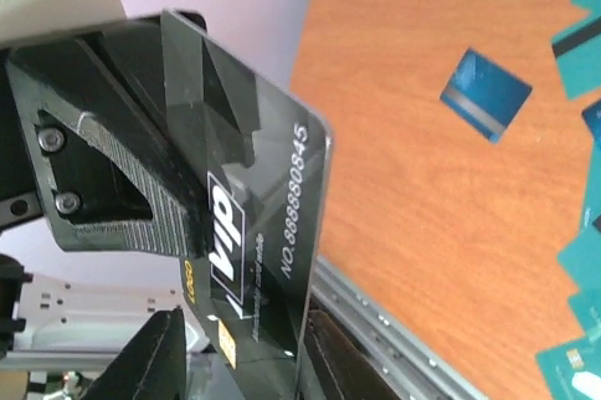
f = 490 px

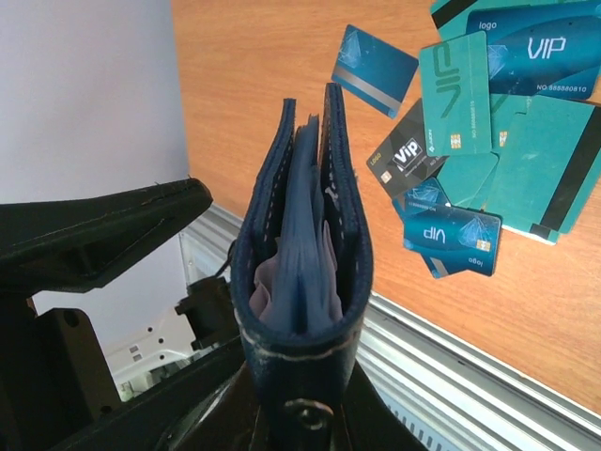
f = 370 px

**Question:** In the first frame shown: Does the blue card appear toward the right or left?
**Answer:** Right.

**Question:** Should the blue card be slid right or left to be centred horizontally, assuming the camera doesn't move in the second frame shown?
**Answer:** Left.

